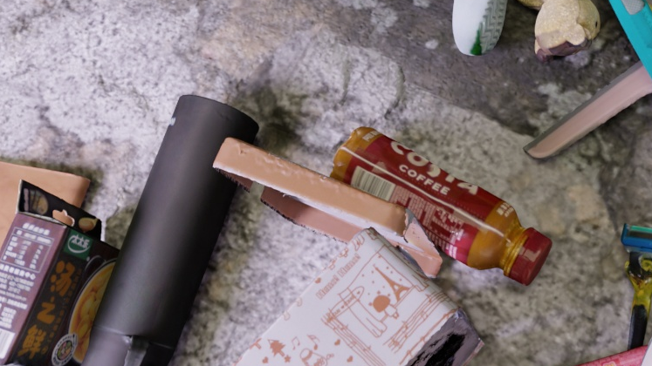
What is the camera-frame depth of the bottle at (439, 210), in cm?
61.1
